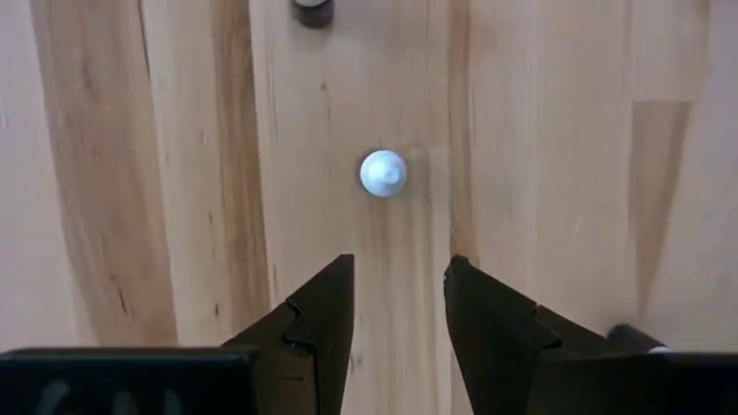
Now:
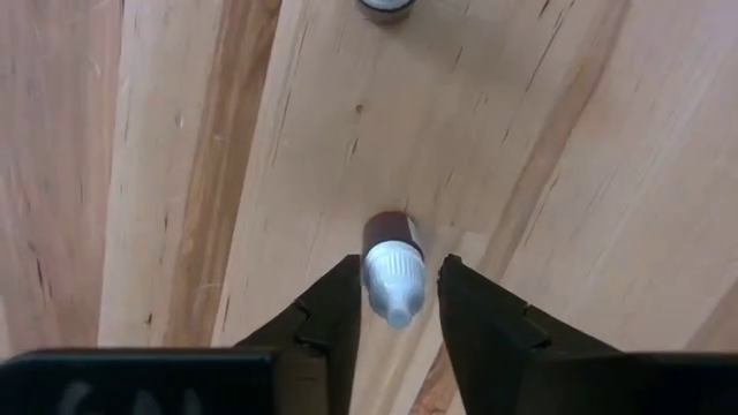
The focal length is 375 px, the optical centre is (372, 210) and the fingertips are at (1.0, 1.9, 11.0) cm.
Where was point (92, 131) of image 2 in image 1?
[144, 167]
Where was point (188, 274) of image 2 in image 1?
[238, 262]
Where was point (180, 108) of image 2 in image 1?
[202, 129]
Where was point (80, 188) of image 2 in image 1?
[142, 215]
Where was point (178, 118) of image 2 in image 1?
[202, 136]
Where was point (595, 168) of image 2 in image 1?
[495, 72]
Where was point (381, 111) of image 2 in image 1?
[338, 84]
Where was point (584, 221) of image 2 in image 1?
[506, 112]
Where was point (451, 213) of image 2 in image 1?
[413, 138]
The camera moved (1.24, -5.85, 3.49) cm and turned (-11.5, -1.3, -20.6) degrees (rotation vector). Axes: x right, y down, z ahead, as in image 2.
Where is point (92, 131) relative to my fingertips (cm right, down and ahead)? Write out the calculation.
Same point in image 1: (144, 167)
Lens distortion: small
Without the rotation = (144, 167) rotated by (11.5, 1.3, 20.6) degrees = (186, 8)
Parallax in y = 8 - 131 = -123 px
Pixels from centre = 8 - 210 = -202 px
Depth = (focal length * move down - pixels from centre * move ahead) / parallax = (375 * (-5.85) - (-202) * 3.49) / (-123) = (-2193.75 - (-704.98)) / (-123) = -1488.77 / (-123) = 12.1 cm
Right of the camera ~ -9.2 cm
Down from the camera ~ -2.6 cm
From the fingertips = (right, down, depth) - fingertips = (-9.2, -2.6, 12.1) - (1.0, 1.9, 11.0) = (-10.2, -4.5, 1.1) cm
Between the fingers? no
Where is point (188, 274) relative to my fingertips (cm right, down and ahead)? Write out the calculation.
Same point in image 1: (238, 262)
Lens distortion: small
Without the rotation = (238, 262) rotated by (11.5, 1.3, 20.6) degrees = (250, 139)
Parallax in y = 139 - 274 = -135 px
Pixels from centre = 139 - 210 = -71 px
Depth = (focal length * move down - pixels from centre * move ahead) / parallax = (375 * (-5.85) - (-71) * 3.49) / (-135) = (-2193.75 - (-247.79)) / (-135) = -1945.96 / (-135) = 14.4 cm
Right of the camera = (x - centre x) * depth / focal length = (188 - 372) * 14.4 / 375 = -7.1 cm
Down from the camera = (y - centre y) * depth / focal length = (274 - 210) * 14.4 / 375 = 2.5 cm
From the fingertips = (right, down, depth) - fingertips = (-7.1, 2.5, 14.4) - (1.0, 1.9, 11.0) = (-8.1, 0.6, 3.4) cm
Between the fingers? no
